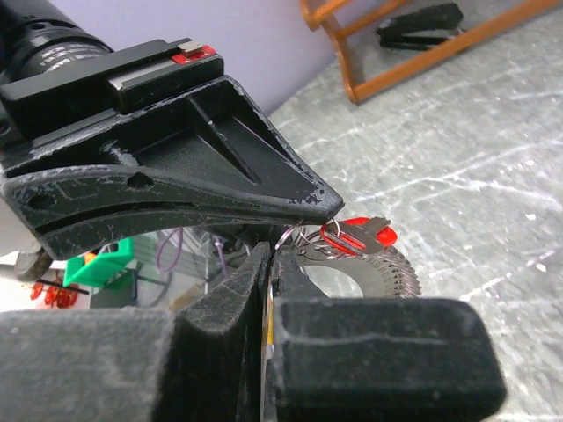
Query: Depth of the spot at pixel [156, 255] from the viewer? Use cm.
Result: 77.5 cm
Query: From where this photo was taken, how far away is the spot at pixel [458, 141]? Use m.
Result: 0.475 m
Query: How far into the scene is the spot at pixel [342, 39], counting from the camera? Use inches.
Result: 25.1 in
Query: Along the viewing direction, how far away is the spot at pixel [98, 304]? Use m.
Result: 0.813 m
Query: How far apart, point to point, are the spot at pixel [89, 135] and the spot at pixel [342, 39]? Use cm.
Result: 61.2 cm
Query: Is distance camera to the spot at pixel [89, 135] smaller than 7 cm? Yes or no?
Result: no
